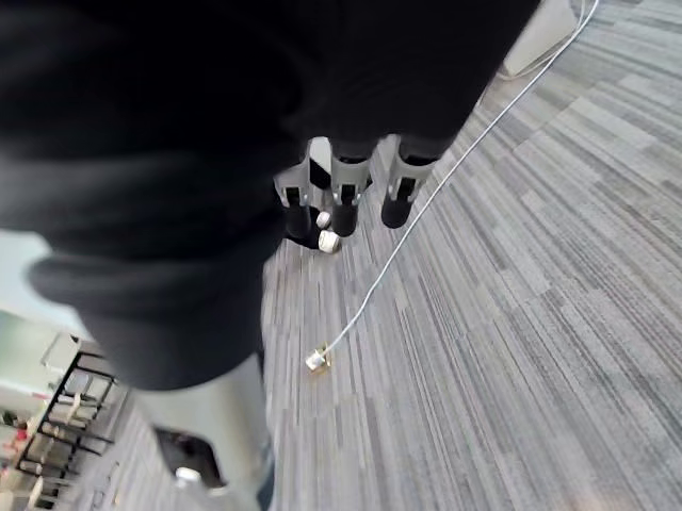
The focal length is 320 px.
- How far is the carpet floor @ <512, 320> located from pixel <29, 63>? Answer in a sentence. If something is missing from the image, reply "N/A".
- I get 76.1 centimeters.
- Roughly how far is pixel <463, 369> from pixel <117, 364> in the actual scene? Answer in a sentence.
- I'd say 74.5 centimeters.
